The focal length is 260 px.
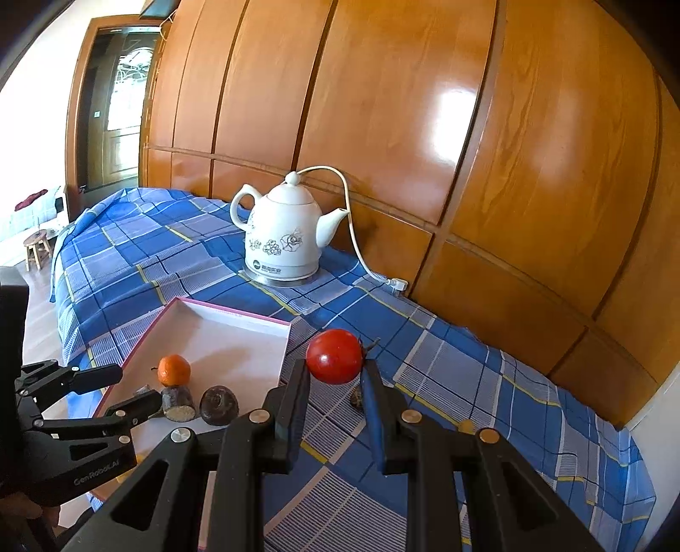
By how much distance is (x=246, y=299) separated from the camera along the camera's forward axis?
421 millimetres

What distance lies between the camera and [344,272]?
570 mm

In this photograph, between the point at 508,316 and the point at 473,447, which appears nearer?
the point at 473,447

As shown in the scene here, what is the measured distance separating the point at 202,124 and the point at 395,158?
73.9cm

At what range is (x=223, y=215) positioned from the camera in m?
0.698

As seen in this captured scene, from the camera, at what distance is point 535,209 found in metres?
0.342

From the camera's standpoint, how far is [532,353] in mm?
435

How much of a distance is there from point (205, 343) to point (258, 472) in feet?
1.010

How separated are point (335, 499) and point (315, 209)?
1.426ft

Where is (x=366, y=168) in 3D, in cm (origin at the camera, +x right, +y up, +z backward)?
(6.8, 26.8, -49.6)

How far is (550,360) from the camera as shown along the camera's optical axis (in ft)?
1.349

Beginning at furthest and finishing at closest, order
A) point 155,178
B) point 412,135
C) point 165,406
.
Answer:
point 155,178 → point 412,135 → point 165,406

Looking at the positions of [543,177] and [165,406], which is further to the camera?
[543,177]

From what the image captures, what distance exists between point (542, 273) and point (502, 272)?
0.086 meters

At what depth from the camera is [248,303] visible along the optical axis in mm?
414

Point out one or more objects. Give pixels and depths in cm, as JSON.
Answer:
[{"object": "tray", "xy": [239, 315], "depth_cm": 35.2}, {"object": "red tomato", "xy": [333, 355], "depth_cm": 10.9}]

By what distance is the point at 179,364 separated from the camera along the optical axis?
24.7 cm

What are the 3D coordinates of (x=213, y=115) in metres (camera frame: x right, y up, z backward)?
(-0.409, 0.615, -0.660)
